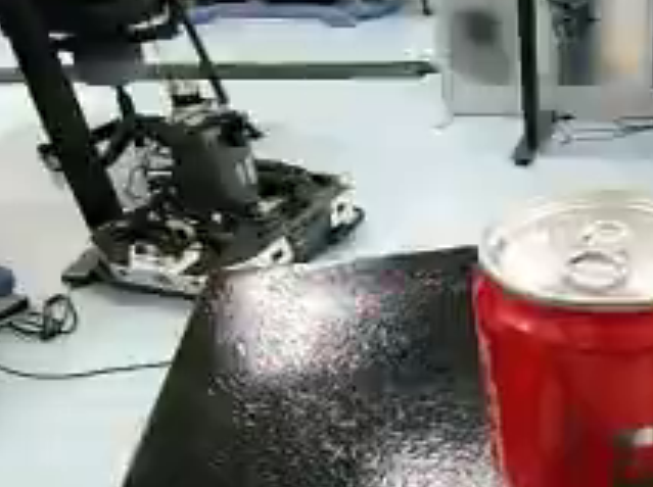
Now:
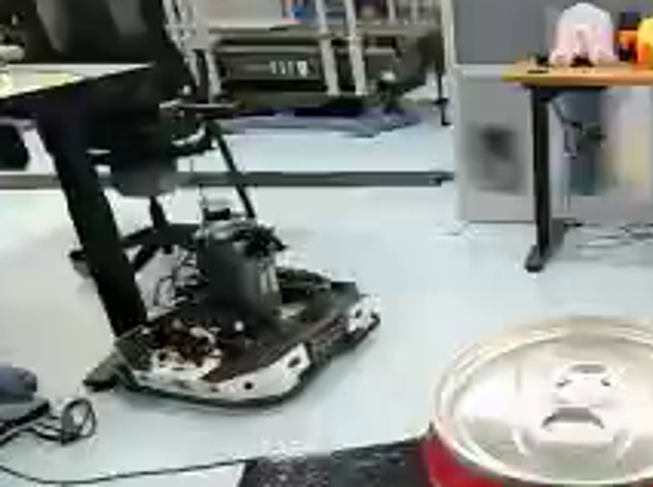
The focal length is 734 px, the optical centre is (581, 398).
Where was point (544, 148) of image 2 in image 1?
[530, 32]
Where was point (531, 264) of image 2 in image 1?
[519, 158]
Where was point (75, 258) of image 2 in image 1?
[43, 152]
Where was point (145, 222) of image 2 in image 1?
[114, 113]
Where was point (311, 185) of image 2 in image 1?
[286, 77]
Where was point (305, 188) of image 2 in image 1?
[280, 81]
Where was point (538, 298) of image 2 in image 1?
[526, 192]
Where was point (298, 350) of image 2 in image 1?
[280, 243]
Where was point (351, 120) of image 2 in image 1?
[326, 8]
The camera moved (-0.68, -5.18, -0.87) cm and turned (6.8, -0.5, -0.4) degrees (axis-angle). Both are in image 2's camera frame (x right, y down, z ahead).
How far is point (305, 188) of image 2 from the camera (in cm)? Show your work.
In image 1: (280, 81)
Lens distortion: small
Without the rotation = (280, 81) rotated by (-6.8, 0.5, 0.4) degrees = (302, 179)
Parallax in y = 179 - 188 = -9 px, too small to triangulate
Depth ≈ 381.9 cm
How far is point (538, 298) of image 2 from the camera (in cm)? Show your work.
In image 1: (526, 192)
Lens distortion: small
Without the rotation = (526, 192) rotated by (-6.8, 0.5, 0.4) degrees = (535, 283)
Parallax in y = 283 - 298 = -15 px
Pixels from centre = 283 - 398 = -115 px
Depth = (focal length * move down - pixels from centre * move ahead) / parallax = (734 * (-5.18) - (-115) * (-0.87)) / (-15) = (-3802.12 - 100.05) / (-15) = -3902.17 / (-15) = 260.1 cm
